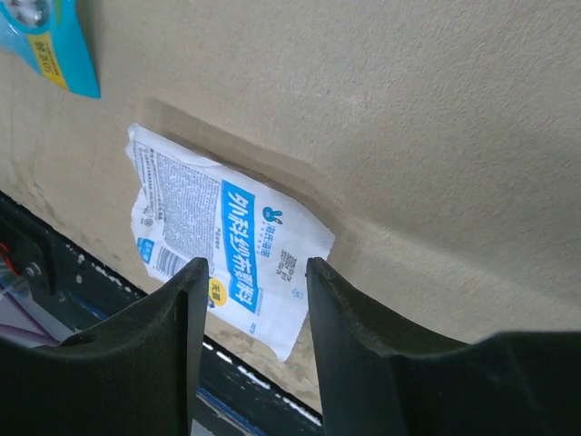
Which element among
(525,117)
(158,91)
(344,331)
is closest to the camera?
(344,331)

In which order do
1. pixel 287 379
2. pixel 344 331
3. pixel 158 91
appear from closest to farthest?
1. pixel 344 331
2. pixel 158 91
3. pixel 287 379

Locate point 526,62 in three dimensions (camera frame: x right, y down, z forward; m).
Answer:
(0.067, -0.044, 0.117)

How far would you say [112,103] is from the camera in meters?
0.208

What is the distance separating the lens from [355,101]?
0.146 metres

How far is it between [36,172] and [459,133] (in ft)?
0.948

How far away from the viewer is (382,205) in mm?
161

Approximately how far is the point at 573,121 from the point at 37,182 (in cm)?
32.6

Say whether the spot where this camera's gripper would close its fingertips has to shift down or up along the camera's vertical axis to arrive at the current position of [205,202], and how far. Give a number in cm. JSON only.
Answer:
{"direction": "up", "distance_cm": 2.5}

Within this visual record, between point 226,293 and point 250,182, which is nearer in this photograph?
point 250,182

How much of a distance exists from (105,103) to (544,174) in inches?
8.05

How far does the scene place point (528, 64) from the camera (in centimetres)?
11.7

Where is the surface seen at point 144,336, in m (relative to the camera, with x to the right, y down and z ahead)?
(-0.028, 0.023, 0.073)

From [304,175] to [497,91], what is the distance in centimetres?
7.7

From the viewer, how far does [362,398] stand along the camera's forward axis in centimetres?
7.1

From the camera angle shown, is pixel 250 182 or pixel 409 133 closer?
pixel 409 133

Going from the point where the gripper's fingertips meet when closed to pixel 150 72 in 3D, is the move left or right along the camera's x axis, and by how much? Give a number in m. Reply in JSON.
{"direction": "left", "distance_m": 0.054}

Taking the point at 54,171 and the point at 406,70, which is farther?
the point at 54,171

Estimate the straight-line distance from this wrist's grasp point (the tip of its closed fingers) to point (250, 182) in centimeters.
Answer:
3.6

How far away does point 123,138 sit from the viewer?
218 mm

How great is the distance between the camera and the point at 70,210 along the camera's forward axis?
0.286 m

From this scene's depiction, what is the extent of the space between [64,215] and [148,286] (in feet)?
0.297

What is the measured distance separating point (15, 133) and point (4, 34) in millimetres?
103

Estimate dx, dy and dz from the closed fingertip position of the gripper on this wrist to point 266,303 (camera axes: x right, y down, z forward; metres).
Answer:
(0.000, 0.025, 0.047)

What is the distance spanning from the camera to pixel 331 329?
10.0 centimetres

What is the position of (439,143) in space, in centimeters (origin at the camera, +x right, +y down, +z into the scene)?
(5.1, -2.6, 13.9)

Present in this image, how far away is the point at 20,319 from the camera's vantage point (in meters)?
0.441
